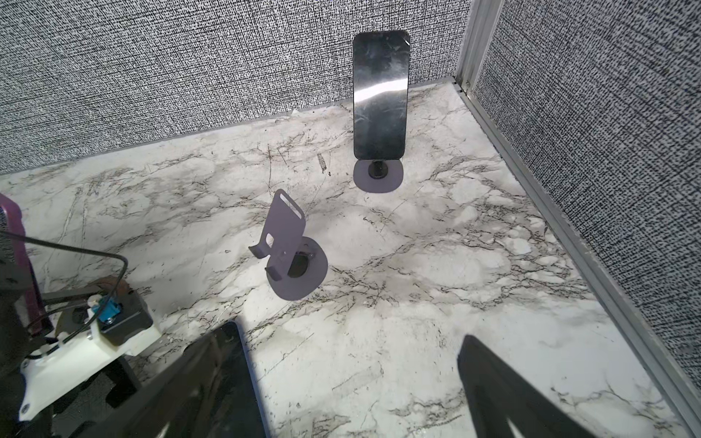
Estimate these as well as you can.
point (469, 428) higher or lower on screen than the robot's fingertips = lower
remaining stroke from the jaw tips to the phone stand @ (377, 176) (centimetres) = 32.9
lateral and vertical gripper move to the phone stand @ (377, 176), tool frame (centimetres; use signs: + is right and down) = 5.6, 4.4
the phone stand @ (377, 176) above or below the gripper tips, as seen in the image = above
